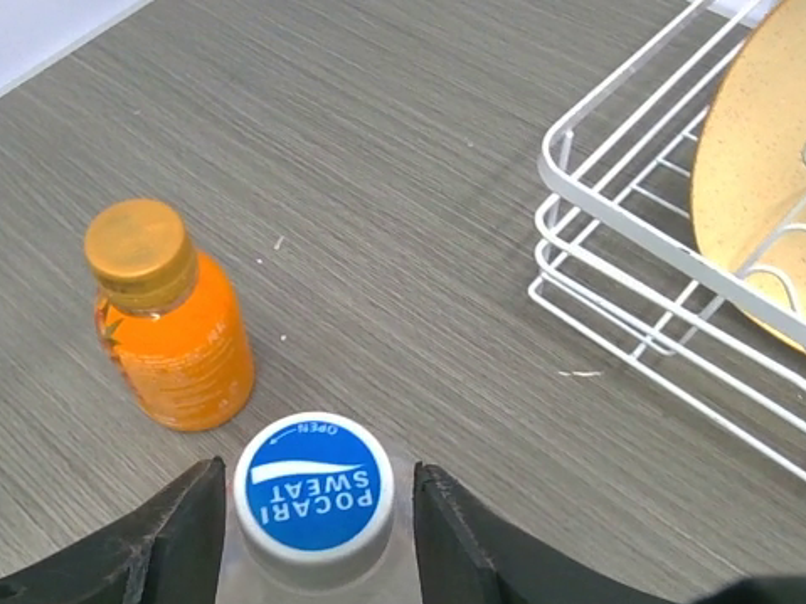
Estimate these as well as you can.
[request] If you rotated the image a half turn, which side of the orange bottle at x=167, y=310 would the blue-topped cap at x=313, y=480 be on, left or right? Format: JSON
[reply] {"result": "left"}
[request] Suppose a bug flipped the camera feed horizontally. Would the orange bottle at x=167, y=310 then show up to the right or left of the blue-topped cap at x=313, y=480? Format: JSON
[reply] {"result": "right"}
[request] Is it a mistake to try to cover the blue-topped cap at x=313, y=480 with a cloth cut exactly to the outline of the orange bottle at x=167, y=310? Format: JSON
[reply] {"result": "no"}
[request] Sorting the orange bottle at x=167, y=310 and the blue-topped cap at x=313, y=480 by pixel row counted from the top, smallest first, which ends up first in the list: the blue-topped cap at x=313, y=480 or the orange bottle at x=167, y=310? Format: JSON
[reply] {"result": "the orange bottle"}
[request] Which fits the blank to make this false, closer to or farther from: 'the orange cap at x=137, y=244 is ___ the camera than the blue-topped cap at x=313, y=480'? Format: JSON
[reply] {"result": "closer to"}
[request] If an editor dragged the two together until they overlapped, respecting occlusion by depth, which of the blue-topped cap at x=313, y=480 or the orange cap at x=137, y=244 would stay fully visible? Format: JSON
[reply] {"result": "the blue-topped cap"}
